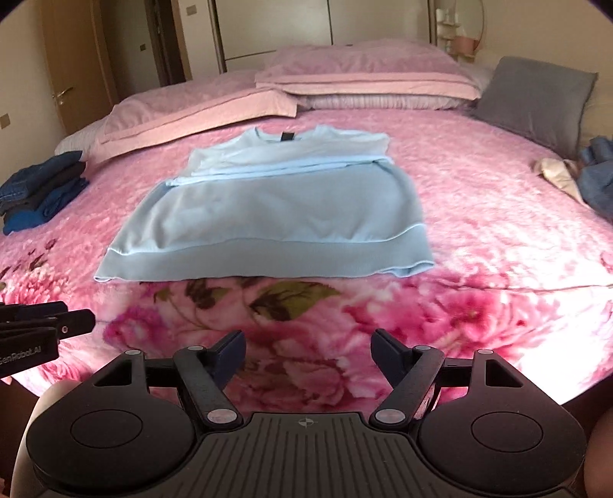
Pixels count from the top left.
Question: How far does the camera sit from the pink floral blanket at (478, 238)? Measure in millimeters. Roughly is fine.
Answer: 306 mm

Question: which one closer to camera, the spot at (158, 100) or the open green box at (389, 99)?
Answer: Not in frame

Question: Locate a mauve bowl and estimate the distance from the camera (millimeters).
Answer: Not found

